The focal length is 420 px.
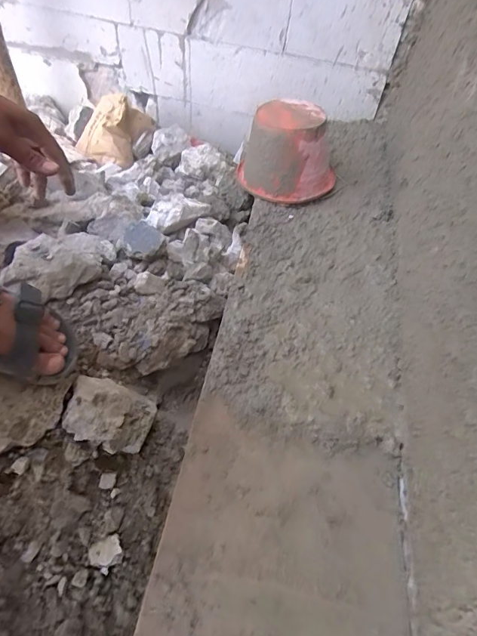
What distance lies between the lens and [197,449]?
2.050ft

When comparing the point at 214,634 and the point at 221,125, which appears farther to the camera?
the point at 221,125

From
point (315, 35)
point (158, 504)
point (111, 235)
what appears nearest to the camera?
point (158, 504)

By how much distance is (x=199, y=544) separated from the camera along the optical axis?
1.815 feet

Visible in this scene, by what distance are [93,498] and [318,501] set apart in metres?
0.313

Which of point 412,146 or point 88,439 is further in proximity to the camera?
point 412,146

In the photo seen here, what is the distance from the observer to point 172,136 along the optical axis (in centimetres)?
124.9

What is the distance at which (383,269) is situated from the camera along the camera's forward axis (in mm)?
887

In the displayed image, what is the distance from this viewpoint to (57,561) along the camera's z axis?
22.08 inches

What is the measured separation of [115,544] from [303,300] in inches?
19.52

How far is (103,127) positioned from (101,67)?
0.332 m

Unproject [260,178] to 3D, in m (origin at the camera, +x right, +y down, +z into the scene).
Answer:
(0.051, -0.331, 0.977)

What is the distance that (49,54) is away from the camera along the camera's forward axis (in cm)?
138.0

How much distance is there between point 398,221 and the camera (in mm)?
953

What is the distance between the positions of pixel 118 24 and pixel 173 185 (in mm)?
622

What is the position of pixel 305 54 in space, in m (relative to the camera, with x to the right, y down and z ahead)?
(0.201, -0.792, 1.210)

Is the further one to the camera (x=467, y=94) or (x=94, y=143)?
(x=94, y=143)

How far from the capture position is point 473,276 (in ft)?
1.726

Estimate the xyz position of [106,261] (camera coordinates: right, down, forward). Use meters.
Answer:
(-0.236, -0.103, 0.754)

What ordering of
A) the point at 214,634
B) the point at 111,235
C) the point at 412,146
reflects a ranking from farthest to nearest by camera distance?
the point at 412,146 > the point at 111,235 > the point at 214,634

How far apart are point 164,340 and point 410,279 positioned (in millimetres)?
461

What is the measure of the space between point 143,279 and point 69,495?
33.8 cm

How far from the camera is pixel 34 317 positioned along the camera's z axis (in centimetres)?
55.2
